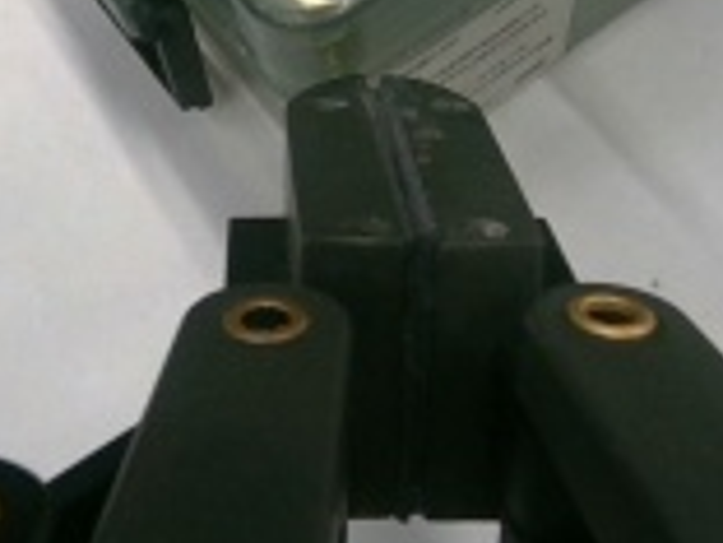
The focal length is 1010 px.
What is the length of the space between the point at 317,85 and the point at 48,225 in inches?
2.27

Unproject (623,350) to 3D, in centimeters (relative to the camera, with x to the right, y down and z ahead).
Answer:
(1.8, 0.5, 7.1)

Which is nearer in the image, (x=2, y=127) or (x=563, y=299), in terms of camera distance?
(x=563, y=299)

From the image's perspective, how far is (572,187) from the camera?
137mm

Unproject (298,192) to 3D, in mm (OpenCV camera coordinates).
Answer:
(-5, -7, 84)

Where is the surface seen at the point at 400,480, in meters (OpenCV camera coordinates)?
(0.003, 0.017, 0.084)

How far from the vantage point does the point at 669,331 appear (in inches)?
2.90

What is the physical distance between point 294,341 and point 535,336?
1.7 centimetres

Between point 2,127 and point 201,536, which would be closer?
point 201,536

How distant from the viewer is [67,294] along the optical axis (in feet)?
0.449

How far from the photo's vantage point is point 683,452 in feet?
0.201

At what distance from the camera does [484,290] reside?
0.079 meters

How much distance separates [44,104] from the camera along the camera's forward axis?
148 mm

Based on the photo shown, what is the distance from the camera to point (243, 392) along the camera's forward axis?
0.217 feet

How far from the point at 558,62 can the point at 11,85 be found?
0.082 m

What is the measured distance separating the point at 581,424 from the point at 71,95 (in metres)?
0.106

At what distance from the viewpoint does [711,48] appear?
14.2 centimetres

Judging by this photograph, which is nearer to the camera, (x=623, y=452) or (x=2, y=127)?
(x=623, y=452)

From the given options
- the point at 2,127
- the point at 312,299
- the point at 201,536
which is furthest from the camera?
the point at 2,127

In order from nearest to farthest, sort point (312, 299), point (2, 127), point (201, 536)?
point (201, 536), point (312, 299), point (2, 127)

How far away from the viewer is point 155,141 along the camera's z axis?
0.144 m

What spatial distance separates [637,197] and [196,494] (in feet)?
0.304
